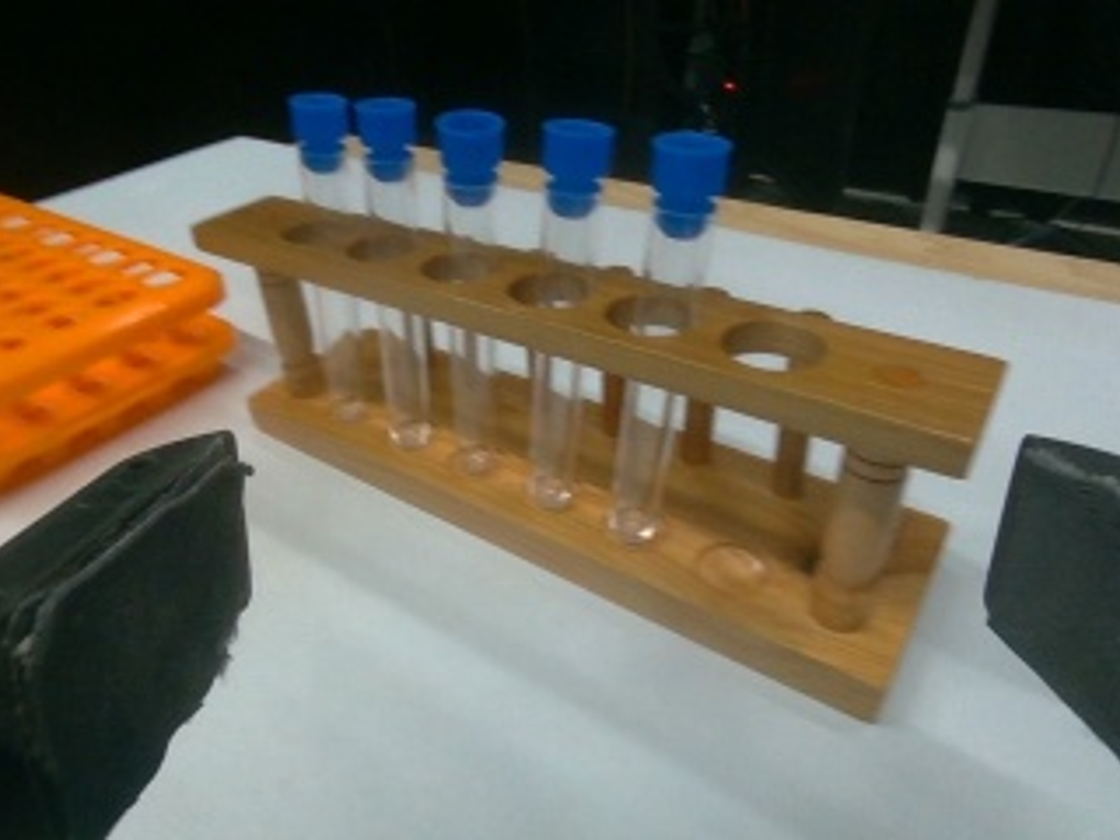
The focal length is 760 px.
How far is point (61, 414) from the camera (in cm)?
28.1
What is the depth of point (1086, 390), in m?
0.29
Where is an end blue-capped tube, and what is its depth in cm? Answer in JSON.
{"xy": [691, 152], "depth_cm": 15.6}
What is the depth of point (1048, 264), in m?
0.42
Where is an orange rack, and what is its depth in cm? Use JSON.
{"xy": [5, 330], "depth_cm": 28.2}
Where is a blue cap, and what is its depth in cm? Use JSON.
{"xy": [579, 138], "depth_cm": 17.2}
